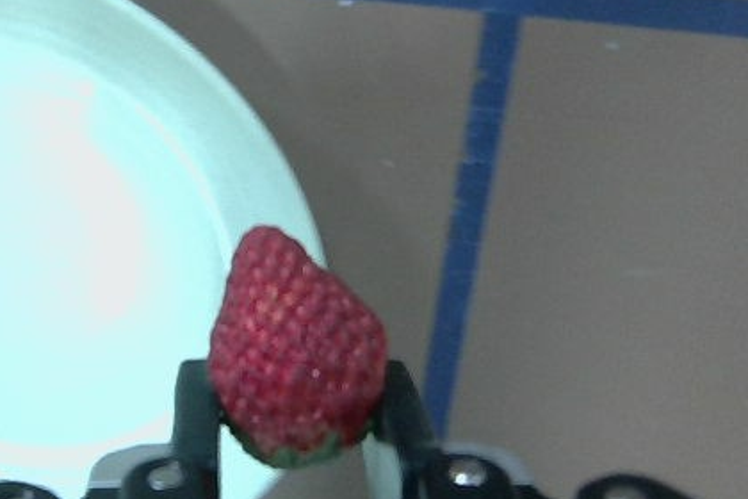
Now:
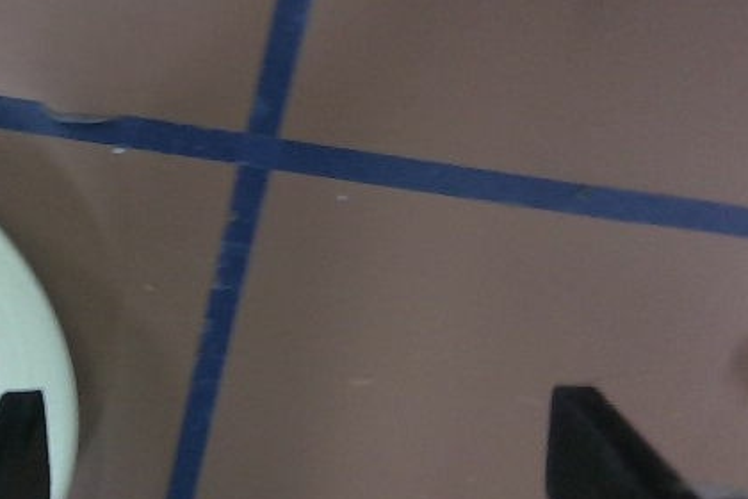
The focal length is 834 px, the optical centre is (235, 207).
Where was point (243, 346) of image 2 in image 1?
[494, 231]
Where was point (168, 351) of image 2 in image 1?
[408, 238]
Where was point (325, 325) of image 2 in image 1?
[592, 204]
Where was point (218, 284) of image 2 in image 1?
[467, 157]
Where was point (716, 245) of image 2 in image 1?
out of view
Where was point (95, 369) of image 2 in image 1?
[327, 259]
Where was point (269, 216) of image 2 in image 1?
[530, 74]
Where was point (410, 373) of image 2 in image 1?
[696, 262]
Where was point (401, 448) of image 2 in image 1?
[681, 353]
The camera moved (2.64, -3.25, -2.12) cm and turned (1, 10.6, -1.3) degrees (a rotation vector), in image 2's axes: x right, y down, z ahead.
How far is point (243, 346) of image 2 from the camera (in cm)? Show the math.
Same point in image 1: (494, 231)
Lens distortion: small
With the camera's turn undone = (494, 231) rotated by (-1, -10.6, 1.3) degrees = (332, 248)
Shift in y = 248 - 346 = -98 px
Pixels from centre = 248 - 207 = 41 px
Depth = (focal length * move down - pixels from centre * move ahead) / shift = (834 * (-3.25) - 41 * (-2.12)) / (-98) = (-2710.5 - (-86.92)) / (-98) = -2623.58 / (-98) = 26.8 cm
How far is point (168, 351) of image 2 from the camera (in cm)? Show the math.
Same point in image 1: (408, 238)
Lens distortion: small
With the camera's turn undone = (408, 238) rotated by (-1, -10.6, 1.3) degrees = (250, 254)
Shift in y = 254 - 351 = -97 px
Pixels from centre = 254 - 207 = 47 px
Depth = (focal length * move down - pixels from centre * move ahead) / shift = (834 * (-3.25) - 47 * (-2.12)) / (-97) = (-2710.5 - (-99.64)) / (-97) = -2610.86 / (-97) = 26.9 cm
